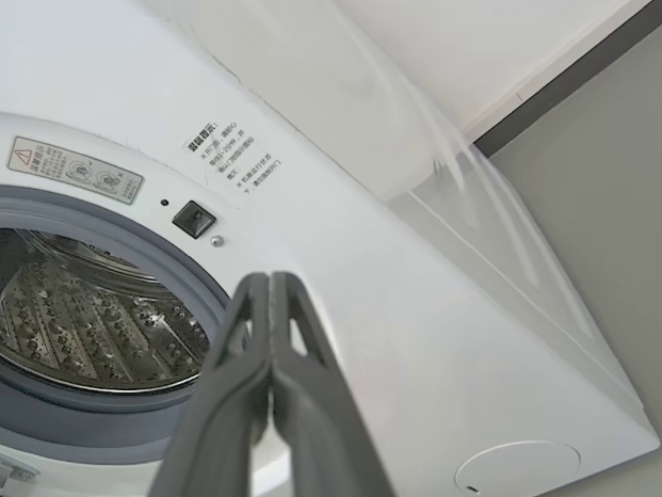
> does the surface at (x=186, y=118) sit further than 25 in away from the lens
no
> does the surface at (x=126, y=150) sit further than 8 in away from the lens
yes
> does the surface at (x=268, y=63) sit further than 9 in away from the lens
yes
> does the surface at (x=53, y=489) sit further than 9 in away from the lens
yes
